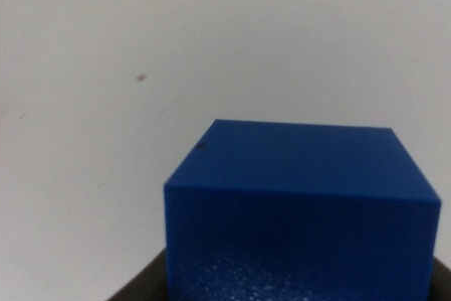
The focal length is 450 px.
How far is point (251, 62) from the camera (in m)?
0.24
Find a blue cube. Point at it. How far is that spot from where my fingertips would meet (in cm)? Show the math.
Where the fingertips would meet: pixel (287, 280), depth: about 11.9 cm
Blue cube: pixel (302, 201), depth: about 8.1 cm
Forward = object depth - fingertip depth = 8.1 - 11.9 = -3.8 cm
Right of the fingertips: about 0.0 cm
Down from the fingertips: about -2.4 cm
Distance = sqrt(forward^2 + right^2 + down^2) = sqrt((-3.8)^2 + 0.0^2 + (-2.4)^2) = 4.5 cm
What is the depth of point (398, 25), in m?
0.23
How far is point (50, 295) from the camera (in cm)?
26.9
